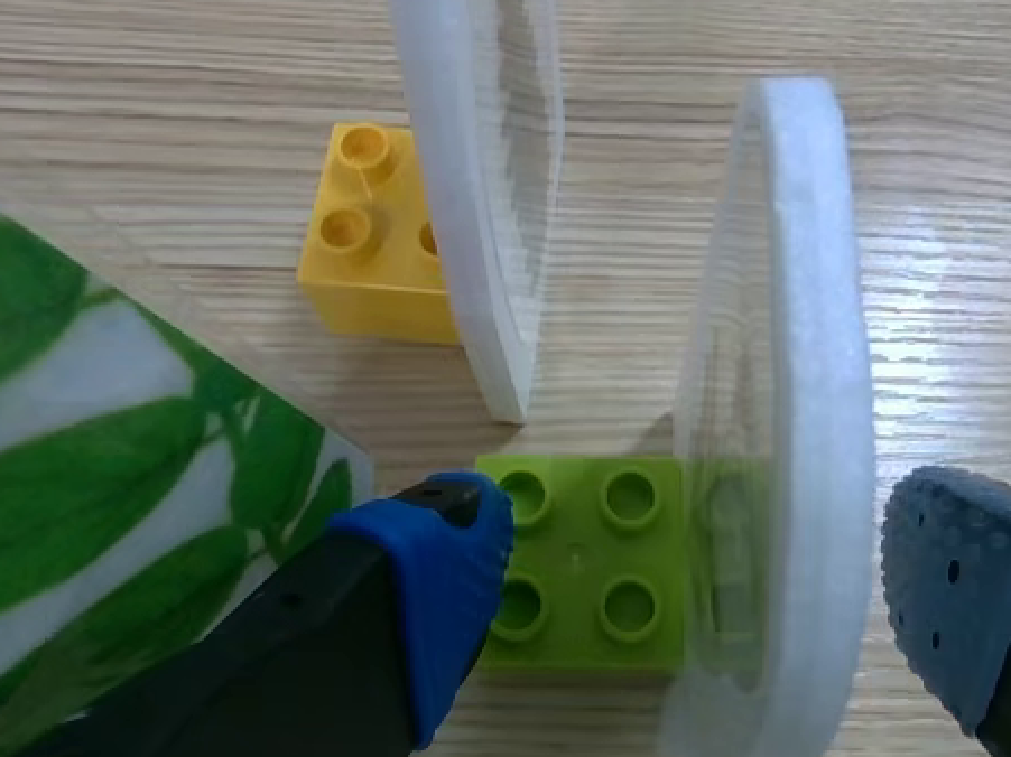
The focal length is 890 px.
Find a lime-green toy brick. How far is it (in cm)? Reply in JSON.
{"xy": [579, 567], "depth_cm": 13.5}
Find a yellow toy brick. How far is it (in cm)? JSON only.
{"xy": [364, 231], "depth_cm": 13.9}
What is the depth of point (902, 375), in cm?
16.5
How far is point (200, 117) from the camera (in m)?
0.174
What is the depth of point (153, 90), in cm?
17.5
